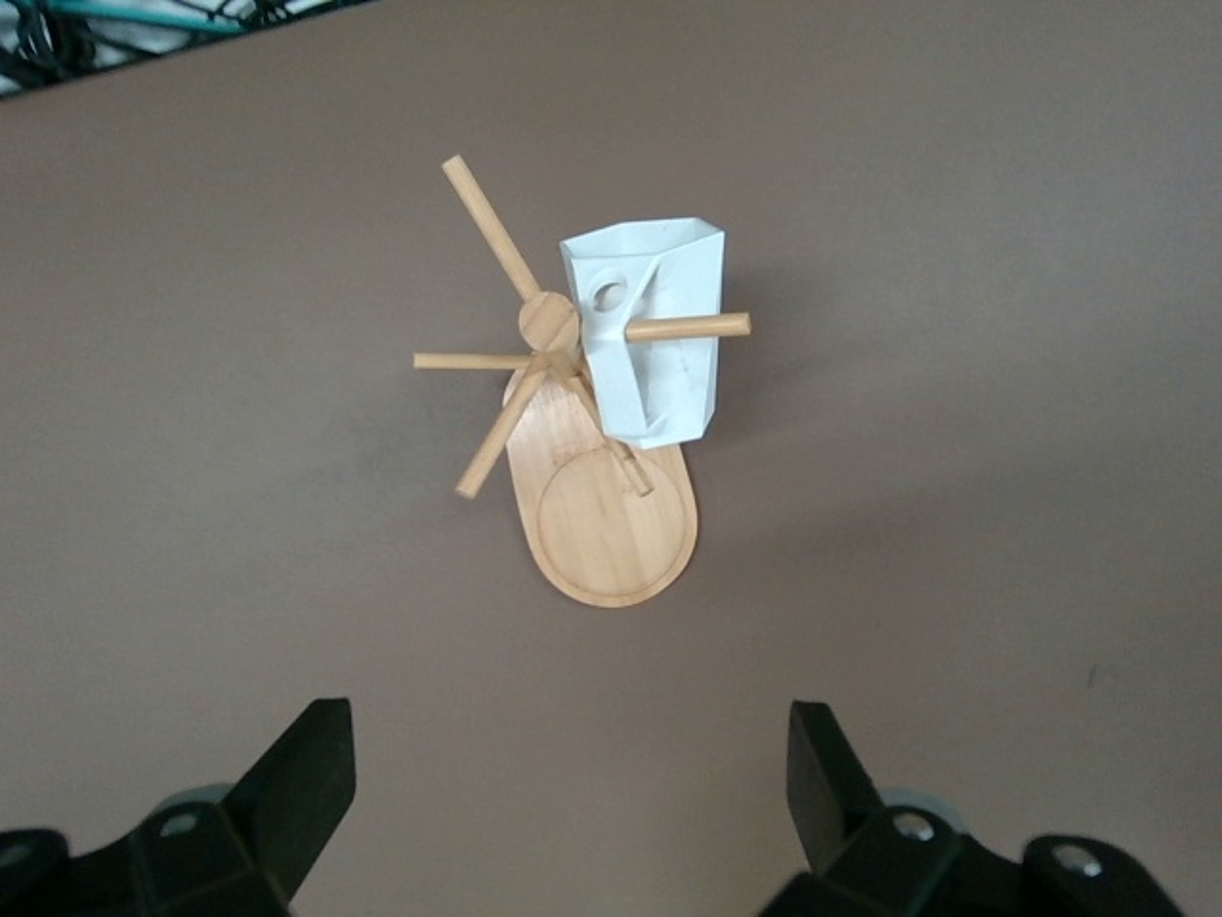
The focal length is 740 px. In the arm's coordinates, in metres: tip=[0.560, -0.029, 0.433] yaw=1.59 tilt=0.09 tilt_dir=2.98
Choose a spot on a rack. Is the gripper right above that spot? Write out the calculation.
Rack: pixel (611, 526)
Where the gripper would land: (597, 542)
Error right in the picture ≈ 0.012 m
Error up in the picture ≈ 0.013 m
Picture right, in the arm's axes = (cos(yaw), sin(yaw)) = (cos(1.59), sin(1.59)) = (-0.019, 1.000)
Picture up, in the arm's axes = (-sin(yaw), cos(yaw)) = (-1.000, -0.019)
Move = error right × picture right + error up × picture up = 0.012 × (-0.019, 1.000) + 0.013 × (-1.000, -0.019) = (-0.013, 0.012) m
Goal = tip + move = (0.560, -0.029) + (-0.013, 0.012) = (0.547, -0.017) m
Distance to move = √((-0.013)² + 0.012²) = 0.018 m
Lined up (within 0.02 m)? 0.018 < 0.02, so yes
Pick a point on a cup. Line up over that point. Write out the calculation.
Cup: pixel (659, 352)
Where the gripper would land: (597, 542)
Error right in the picture ≈ 0.036 m
Error up in the picture ≈ 0.116 m
Picture right, in the arm's axes = (cos(yaw), sin(yaw)) = (cos(1.59), sin(1.59)) = (-0.019, 1.000)
Picture up, in the arm's axes = (-sin(yaw), cos(yaw)) = (-1.000, -0.019)
Move = error right × picture right + error up × picture up = 0.036 × (-0.019, 1.000) + 0.116 × (-1.000, -0.019) = (-0.117, 0.034) m
Goal = tip + move = (0.560, -0.029) + (-0.117, 0.034) = (0.443, 0.005) m
Distance to move = √((-0.117)² + 0.034²) = 0.122 m
Lined up already (within 0.02 m)? 0.122 ≥ 0.02, so no
